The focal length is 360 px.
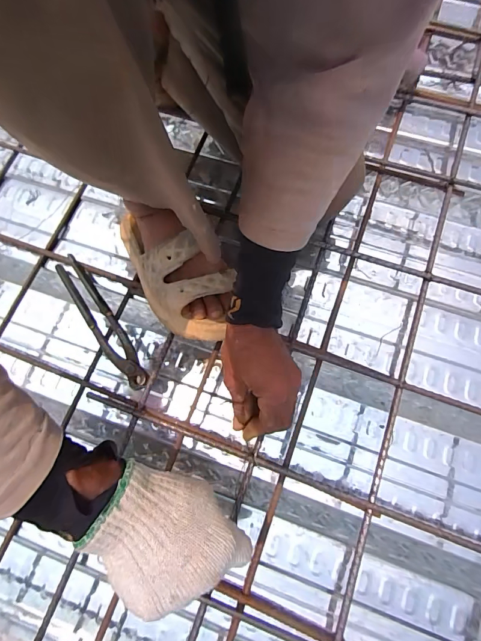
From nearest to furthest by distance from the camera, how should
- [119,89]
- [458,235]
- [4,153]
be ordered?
1. [119,89]
2. [458,235]
3. [4,153]

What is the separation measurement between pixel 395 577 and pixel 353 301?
346mm

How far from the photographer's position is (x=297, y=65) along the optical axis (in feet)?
0.882

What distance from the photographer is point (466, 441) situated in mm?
516

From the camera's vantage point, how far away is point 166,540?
28.4 cm

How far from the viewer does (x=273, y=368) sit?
36.8 cm

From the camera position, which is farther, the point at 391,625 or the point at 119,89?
the point at 391,625

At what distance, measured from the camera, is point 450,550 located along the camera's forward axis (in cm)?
49.0

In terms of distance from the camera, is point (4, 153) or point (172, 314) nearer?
point (172, 314)

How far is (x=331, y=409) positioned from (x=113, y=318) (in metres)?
0.343

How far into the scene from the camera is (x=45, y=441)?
0.867 ft

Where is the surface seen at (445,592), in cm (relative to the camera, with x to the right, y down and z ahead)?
(24.3, 32.2, 42.4)

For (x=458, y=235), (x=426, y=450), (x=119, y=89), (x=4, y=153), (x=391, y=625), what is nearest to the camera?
(x=119, y=89)

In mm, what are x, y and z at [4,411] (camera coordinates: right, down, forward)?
(-167, 65, 254)

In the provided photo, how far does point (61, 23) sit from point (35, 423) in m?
0.247

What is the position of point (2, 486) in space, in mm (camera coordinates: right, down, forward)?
(-160, 111, 240)

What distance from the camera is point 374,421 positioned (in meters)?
0.526

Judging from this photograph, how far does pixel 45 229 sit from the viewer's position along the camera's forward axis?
22.23 inches

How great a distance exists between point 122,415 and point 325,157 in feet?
1.473

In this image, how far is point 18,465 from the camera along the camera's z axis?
0.246m

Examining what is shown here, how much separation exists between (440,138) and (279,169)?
47.8cm

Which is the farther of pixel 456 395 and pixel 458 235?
pixel 458 235

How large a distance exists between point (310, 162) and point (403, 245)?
0.384 m
